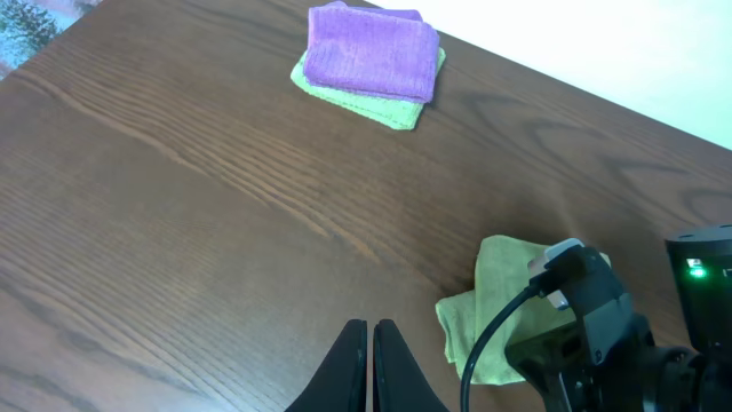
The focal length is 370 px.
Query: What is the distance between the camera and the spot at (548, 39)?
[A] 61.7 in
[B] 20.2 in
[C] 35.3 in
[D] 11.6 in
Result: [B]
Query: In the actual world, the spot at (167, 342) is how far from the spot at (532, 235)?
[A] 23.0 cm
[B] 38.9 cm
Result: [B]
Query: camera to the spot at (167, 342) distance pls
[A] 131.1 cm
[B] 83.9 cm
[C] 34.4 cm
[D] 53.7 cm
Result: [C]
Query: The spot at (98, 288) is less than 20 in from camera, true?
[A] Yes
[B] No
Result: [A]
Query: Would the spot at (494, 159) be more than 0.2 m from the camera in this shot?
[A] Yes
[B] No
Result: [A]
